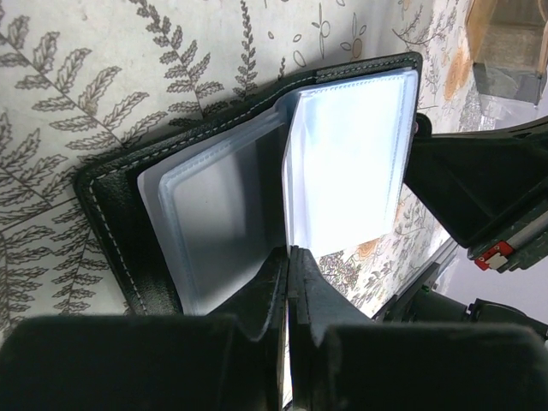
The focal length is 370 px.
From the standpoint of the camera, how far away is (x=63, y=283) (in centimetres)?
10.0

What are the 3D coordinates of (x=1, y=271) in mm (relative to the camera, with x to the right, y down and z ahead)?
(-63, 15, 88)

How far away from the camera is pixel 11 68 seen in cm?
7.7

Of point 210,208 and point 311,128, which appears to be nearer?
point 210,208

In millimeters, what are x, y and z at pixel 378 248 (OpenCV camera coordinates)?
(90, 37, 309)

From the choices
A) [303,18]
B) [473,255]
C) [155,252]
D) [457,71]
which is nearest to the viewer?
[155,252]

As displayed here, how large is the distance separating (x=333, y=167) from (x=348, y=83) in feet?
0.125

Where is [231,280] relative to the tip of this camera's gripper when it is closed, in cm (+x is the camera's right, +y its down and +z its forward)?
(-2.4, 1.0, 0.2)

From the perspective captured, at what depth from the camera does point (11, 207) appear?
0.279 feet

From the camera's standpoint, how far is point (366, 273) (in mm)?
304

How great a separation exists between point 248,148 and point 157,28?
5.1cm

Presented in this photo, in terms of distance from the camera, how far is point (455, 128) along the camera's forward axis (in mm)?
396

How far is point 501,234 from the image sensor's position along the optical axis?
181 mm

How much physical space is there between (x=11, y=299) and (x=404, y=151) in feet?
0.560

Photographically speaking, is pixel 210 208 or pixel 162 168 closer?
pixel 162 168

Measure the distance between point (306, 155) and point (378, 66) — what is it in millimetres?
54

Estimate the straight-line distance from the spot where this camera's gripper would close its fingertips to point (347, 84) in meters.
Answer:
0.076

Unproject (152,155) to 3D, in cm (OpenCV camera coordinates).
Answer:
(-3.4, -1.4, 10.6)

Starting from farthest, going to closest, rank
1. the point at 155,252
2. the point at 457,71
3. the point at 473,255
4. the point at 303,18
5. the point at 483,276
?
the point at 483,276
the point at 457,71
the point at 473,255
the point at 303,18
the point at 155,252

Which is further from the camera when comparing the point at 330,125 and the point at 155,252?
the point at 330,125

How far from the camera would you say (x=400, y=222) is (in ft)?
1.100

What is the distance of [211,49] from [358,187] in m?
0.105

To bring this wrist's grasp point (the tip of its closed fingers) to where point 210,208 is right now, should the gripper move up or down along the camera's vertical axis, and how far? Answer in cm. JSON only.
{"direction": "up", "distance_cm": 1.9}

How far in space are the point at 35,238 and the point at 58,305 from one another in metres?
0.021

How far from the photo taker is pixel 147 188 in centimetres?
10.6

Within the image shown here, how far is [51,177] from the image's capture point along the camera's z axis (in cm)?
8.9

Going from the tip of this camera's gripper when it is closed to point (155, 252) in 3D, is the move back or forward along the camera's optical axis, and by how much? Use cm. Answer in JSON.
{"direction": "back", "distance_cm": 3.2}
